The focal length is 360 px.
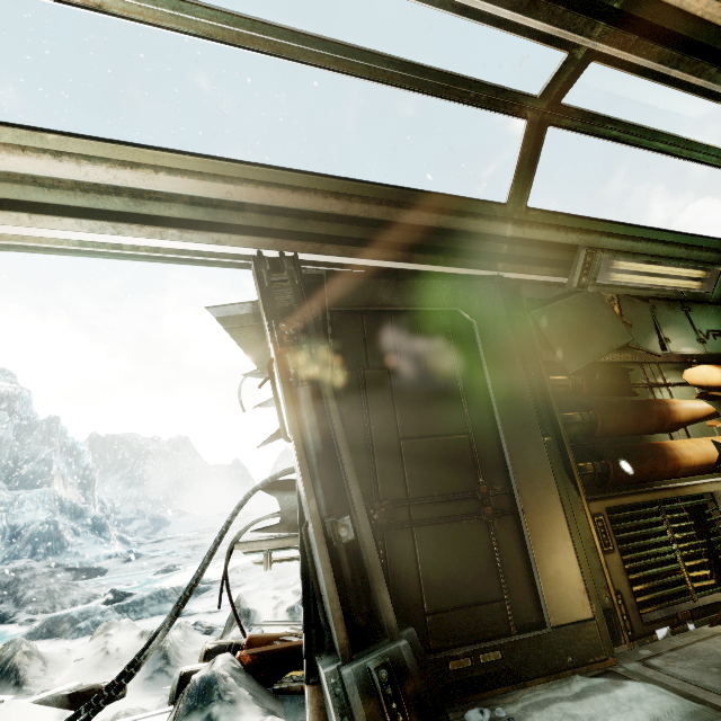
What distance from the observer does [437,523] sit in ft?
7.31

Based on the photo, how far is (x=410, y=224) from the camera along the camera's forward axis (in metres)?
2.76

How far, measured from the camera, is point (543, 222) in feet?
10.1

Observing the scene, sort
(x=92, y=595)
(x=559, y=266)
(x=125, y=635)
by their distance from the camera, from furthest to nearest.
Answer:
(x=92, y=595) → (x=125, y=635) → (x=559, y=266)

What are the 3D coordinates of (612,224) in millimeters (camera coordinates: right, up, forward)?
(2282, 1230, 3268)

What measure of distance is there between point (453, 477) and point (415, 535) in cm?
44

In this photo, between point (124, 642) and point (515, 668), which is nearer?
point (515, 668)

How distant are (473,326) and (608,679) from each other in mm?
2244

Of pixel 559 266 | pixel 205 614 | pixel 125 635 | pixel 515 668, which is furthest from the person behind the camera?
pixel 205 614

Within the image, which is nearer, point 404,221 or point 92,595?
point 404,221

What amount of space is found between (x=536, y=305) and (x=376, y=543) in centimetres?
236

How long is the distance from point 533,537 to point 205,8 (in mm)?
3601

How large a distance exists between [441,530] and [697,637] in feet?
6.07

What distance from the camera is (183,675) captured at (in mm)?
2240

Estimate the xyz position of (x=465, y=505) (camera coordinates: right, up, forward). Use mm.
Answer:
(673, -925, 2305)

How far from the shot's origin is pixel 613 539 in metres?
2.53

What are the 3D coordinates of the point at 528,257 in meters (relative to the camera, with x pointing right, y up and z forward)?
(1.48, 0.90, 3.16)

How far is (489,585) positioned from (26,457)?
49.3 meters

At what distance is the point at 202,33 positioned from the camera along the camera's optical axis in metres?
2.01

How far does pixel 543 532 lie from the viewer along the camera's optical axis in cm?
231

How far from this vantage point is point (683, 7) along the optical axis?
2.18 m

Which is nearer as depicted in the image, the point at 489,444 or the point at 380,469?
the point at 380,469

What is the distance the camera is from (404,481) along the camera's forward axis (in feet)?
7.49
